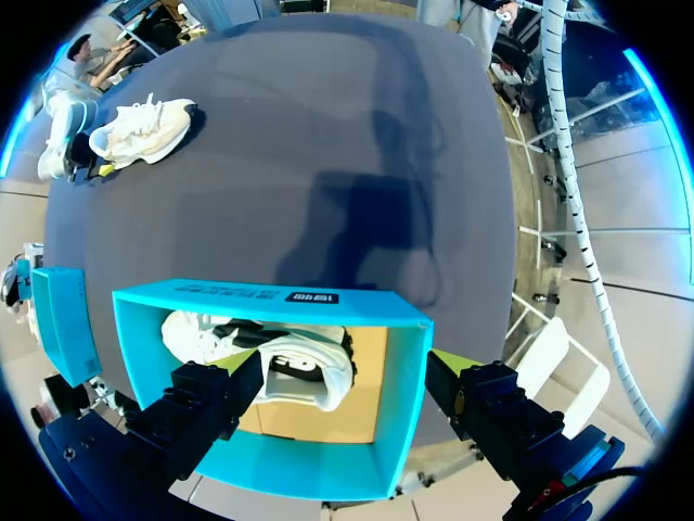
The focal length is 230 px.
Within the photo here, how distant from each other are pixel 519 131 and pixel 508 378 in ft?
6.183

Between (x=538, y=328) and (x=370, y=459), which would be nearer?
(x=370, y=459)

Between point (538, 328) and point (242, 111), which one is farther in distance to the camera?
point (538, 328)

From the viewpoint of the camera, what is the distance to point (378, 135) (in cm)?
31.4

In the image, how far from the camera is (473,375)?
0.071 metres

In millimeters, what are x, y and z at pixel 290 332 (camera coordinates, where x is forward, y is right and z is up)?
(262, -67, -81)

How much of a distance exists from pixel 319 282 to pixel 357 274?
5.5cm

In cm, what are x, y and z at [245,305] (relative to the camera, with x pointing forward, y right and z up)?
(19.5, -9.2, -3.7)

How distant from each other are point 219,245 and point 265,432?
1.129 ft

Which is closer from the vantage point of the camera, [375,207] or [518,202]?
[375,207]

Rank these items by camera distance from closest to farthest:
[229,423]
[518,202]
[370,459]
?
[229,423]
[370,459]
[518,202]

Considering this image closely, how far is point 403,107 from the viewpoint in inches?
12.29

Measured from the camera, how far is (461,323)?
335 millimetres

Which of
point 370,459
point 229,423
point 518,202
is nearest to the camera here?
point 229,423

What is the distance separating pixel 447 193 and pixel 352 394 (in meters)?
0.353

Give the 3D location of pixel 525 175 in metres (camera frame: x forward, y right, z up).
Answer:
(1.112, 1.220, 0.611)

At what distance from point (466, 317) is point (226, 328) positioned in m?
0.360

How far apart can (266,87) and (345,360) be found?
0.455 meters

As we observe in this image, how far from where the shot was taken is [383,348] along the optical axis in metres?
0.326

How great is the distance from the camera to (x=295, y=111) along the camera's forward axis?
1.005 ft

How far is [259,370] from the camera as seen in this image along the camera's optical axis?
0.101 metres

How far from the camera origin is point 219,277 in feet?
1.037

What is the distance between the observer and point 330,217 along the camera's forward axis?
1.044ft
